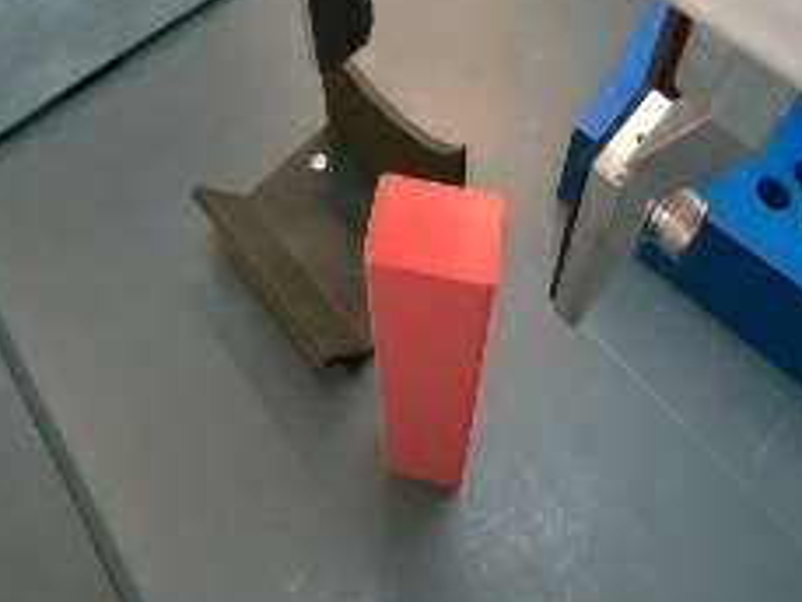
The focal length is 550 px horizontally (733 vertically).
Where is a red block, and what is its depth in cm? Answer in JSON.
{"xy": [432, 250], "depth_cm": 16.4}
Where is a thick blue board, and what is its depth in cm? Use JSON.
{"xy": [786, 250], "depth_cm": 28.5}
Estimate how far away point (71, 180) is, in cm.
37.1
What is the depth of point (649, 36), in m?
0.358
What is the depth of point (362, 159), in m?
0.367
